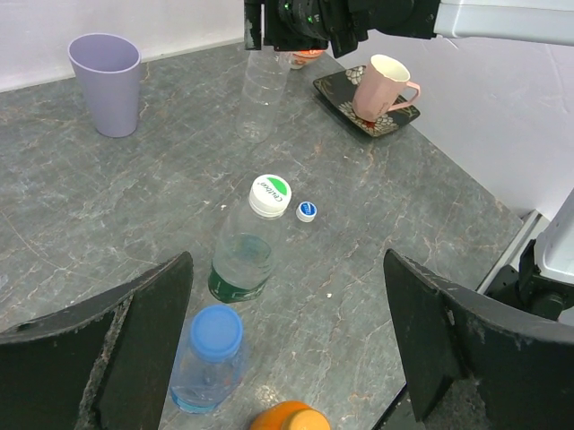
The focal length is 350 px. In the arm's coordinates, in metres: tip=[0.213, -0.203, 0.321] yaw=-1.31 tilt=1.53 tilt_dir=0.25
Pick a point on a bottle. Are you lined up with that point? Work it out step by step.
Bottle: pixel (244, 262)
Spot straight below the gripper: (218, 395)
Offset right in the image ≈ -0.001 m
Offset up in the image ≈ 0.085 m
Image right, in the arm's axes = (cos(yaw), sin(yaw)) = (cos(-1.31), sin(-1.31)) = (0.258, -0.966)
Image up, in the arm's axes = (-sin(yaw), cos(yaw)) = (0.966, 0.258)
Move = offset right × image right + offset up × image up = -0.001 × (0.258, -0.966) + 0.085 × (0.966, 0.258) = (0.082, 0.023) m
Target = tip + move = (0.213, -0.203) + (0.082, 0.023) = (0.295, -0.180) m
Length of the move = √(0.082² + 0.023²) = 0.085 m
Lined up (within 0.02 m)? 0.085 ≥ 0.02, so no
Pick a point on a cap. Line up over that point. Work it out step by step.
Cap: pixel (216, 331)
Spot straight below the gripper: (218, 395)
Offset right in the image ≈ -0.021 m
Offset up in the image ≈ -0.003 m
Image right, in the arm's axes = (cos(yaw), sin(yaw)) = (cos(-1.31), sin(-1.31)) = (0.258, -0.966)
Image up, in the arm's axes = (-sin(yaw), cos(yaw)) = (0.966, 0.258)
Move = offset right × image right + offset up × image up = -0.021 × (0.258, -0.966) + (-0.003) × (0.966, 0.258) = (-0.008, 0.020) m
Target = tip + move = (0.213, -0.203) + (-0.008, 0.020) = (0.205, -0.183) m
Length of the move = √((-0.008)² + 0.020²) = 0.022 m
Lined up before moving (within 0.02 m)? 0.022 ≥ 0.02, so no
